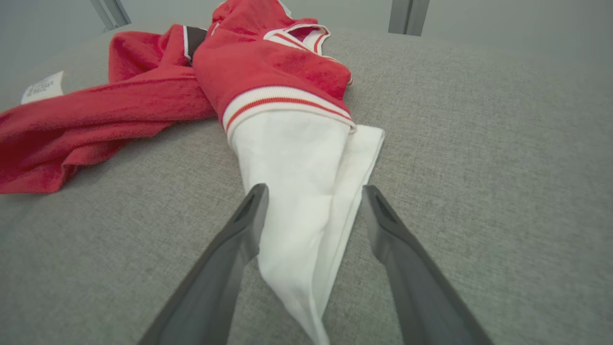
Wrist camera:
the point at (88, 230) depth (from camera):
13.2 centimetres
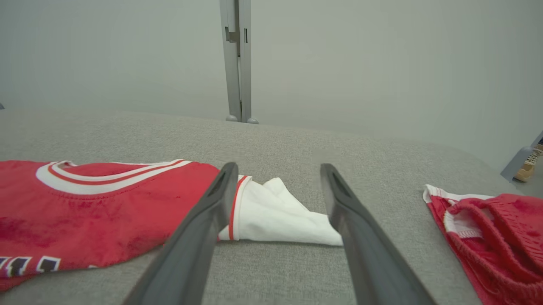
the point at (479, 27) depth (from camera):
49.5 centimetres
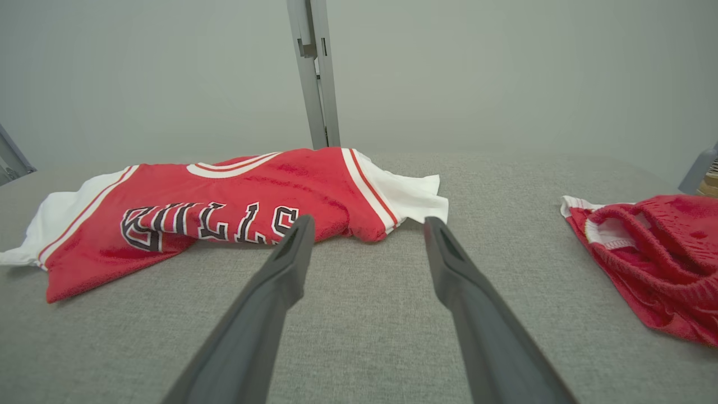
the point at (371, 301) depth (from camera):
19.9 centimetres
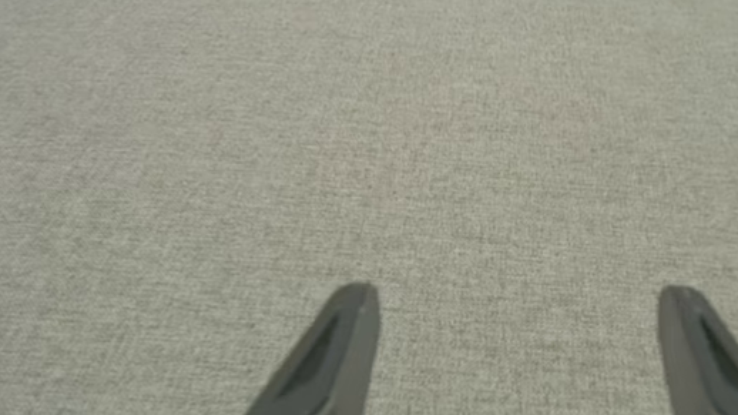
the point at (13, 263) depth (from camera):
20.9 centimetres
